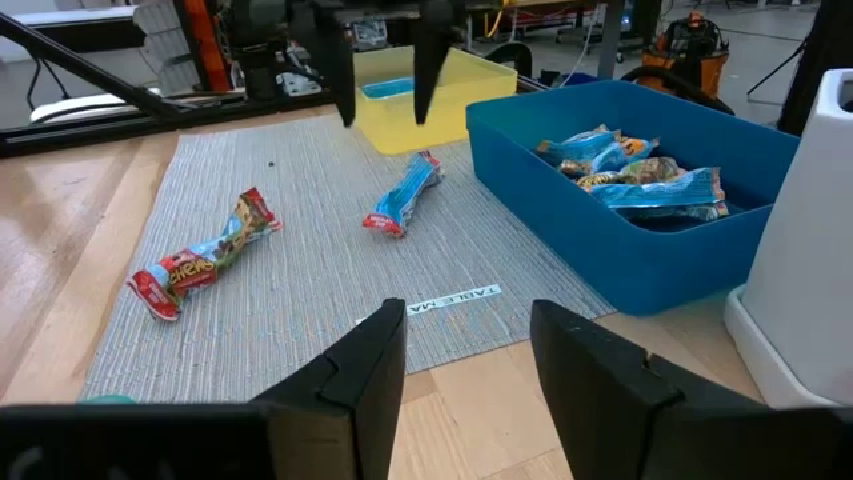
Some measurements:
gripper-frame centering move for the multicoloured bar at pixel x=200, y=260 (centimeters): left: 17.3 and down: 6.4
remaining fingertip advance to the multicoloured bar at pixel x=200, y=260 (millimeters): 187
